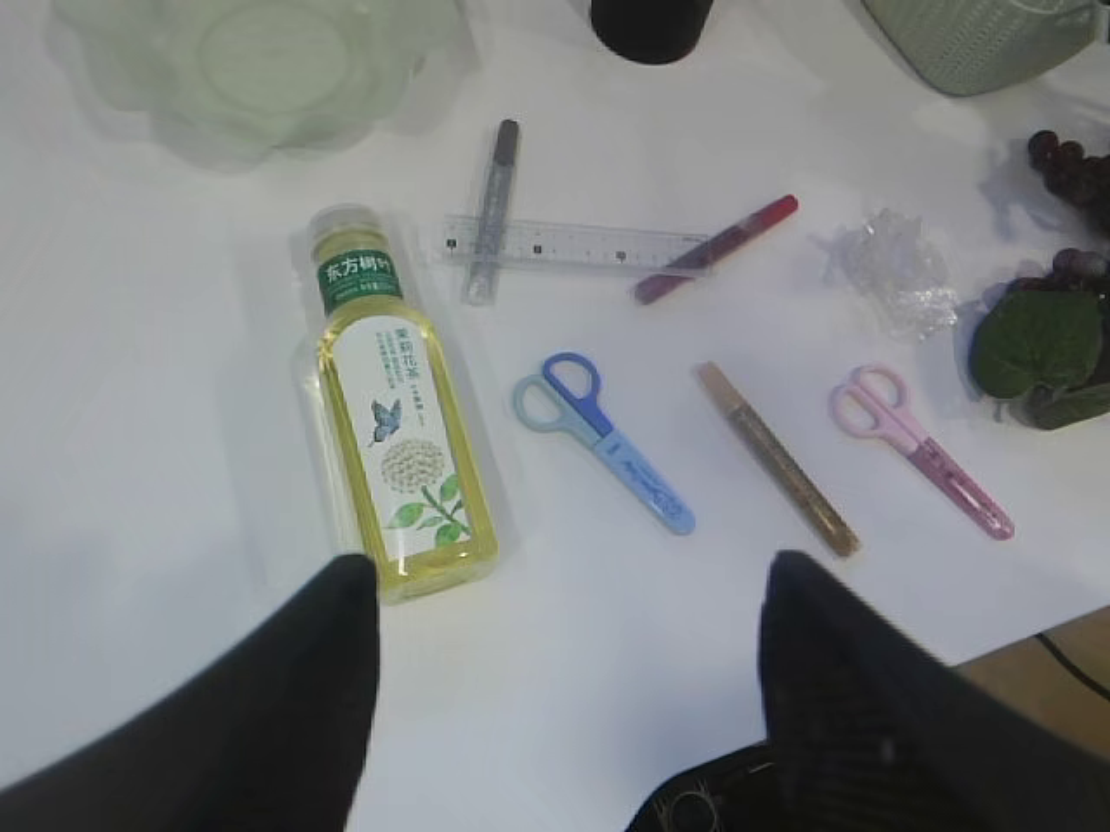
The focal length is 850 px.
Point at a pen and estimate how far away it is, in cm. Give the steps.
Position in the image: (776, 460)
Endpoints: (700, 366), (850, 552)
Apparent size = sqrt((850 - 700)^2 + (552 - 366)^2) = 239 px
Physical size ≈ 12.9 cm
Depth = focal length * physical size / apparent size = 850 * 12.9 / 239 = 45.9 cm
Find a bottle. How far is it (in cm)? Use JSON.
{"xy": [422, 512], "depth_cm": 37.8}
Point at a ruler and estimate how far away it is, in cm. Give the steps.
Position in the image: (529, 243)
Endpoints: (439, 238), (682, 256)
Apparent size = sqrt((682 - 439)^2 + (256 - 238)^2) = 244 px
Physical size ≈ 14.6 cm
Depth = focal length * physical size / apparent size = 850 * 14.6 / 244 = 50.9 cm
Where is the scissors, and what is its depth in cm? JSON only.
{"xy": [580, 416], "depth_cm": 46.7}
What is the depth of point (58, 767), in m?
0.070
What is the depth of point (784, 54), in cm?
60.3
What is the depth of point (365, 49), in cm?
54.6
